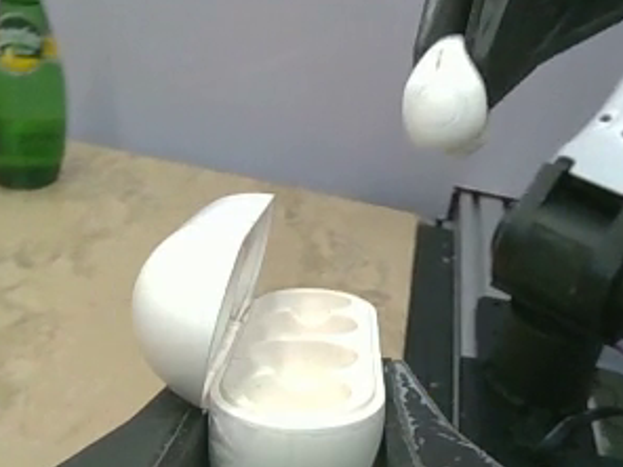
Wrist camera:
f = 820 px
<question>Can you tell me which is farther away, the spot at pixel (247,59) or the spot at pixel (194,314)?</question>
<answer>The spot at pixel (247,59) is deeper.</answer>
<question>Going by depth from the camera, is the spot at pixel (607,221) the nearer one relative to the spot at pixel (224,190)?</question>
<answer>Yes</answer>
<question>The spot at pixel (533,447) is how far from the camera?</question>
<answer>Roughly 47.3 cm.</answer>
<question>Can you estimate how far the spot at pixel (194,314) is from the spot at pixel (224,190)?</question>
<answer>The distance is about 62.3 cm.</answer>
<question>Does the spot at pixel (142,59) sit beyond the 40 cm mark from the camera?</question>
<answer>Yes</answer>
